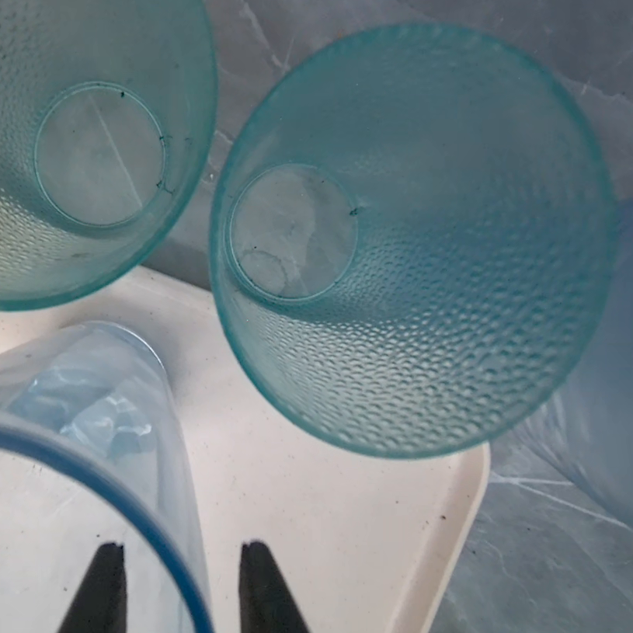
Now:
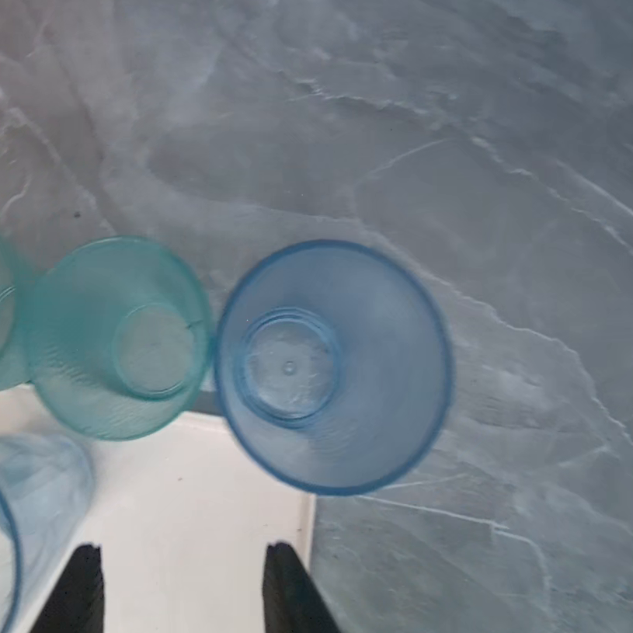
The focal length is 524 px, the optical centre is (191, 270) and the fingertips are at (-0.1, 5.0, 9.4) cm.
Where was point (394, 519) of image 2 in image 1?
[559, 522]
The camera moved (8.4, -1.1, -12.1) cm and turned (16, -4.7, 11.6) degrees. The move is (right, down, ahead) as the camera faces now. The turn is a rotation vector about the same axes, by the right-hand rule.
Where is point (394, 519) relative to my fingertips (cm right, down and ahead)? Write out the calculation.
Match in image 1: (559, 522)
Lens distortion: small
Corrected for the turn = (559, 522) rotated by (-16, 4.7, -11.6) degrees = (780, 650)
Parallax in x = 780 - 394 = 386 px
Pixels from centre = 780 - 191 = 589 px
Depth = (focal length * move right - pixels from centre * move ahead) / parallax = (524 * 8.4 - 589 * (-12.1)) / 386 = (4401.6 - (-7126.9)) / 386 = 11528.5 / 386 = 29.9 cm
Right of the camera ~ 11.6 cm
Down from the camera ~ 13.3 cm
From the fingertips = (right, down, depth) - fingertips = (11.6, 13.3, 29.9) - (-0.1, 5.0, 9.4) = (11.7, 8.3, 20.5) cm
Is that point where the fingertips would close? no
